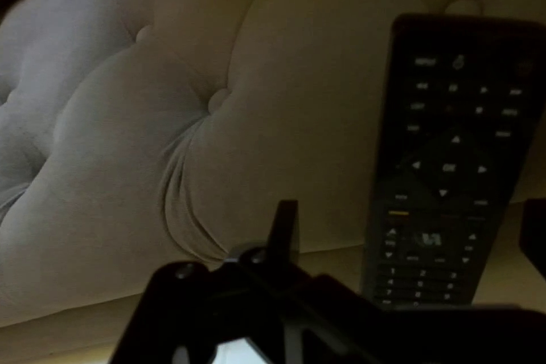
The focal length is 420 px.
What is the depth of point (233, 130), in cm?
23.2
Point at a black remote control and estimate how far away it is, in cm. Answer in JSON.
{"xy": [474, 65], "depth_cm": 14.1}
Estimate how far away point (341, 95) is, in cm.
21.2
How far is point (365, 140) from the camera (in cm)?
20.4
